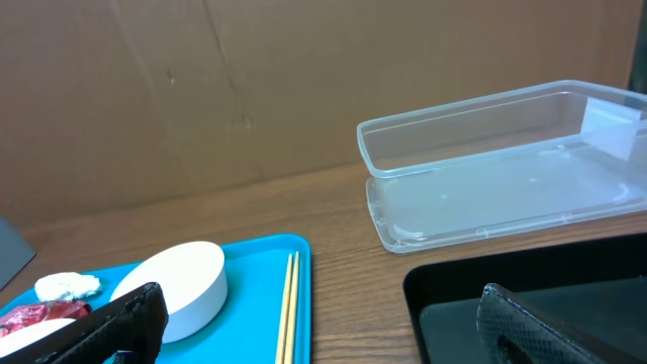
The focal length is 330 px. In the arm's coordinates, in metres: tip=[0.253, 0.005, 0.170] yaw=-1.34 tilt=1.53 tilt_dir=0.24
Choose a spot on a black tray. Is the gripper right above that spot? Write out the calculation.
Black tray: at (608, 261)
Where the gripper would land: below the picture
Gap right in the picture ≈ 0.217 m
Gap up in the picture ≈ 0.150 m
Picture right, in the arm's axes = (cos(yaw), sin(yaw)) = (cos(-1.34), sin(-1.34)) = (0.229, -0.973)
Picture up, in the arm's axes = (-sin(yaw), cos(yaw)) = (0.973, 0.229)
Move = gap right · picture right + gap up · picture up = 0.217 · (0.229, -0.973) + 0.150 · (0.973, 0.229) = (0.196, -0.177) m
Goal = tip + move = (0.253, 0.005) + (0.196, -0.177) = (0.449, -0.172) m
Length of the move = √(0.196² + (-0.177)²) = 0.264 m
Lined up (within 0.02 m)? 0.264 ≥ 0.02, so no
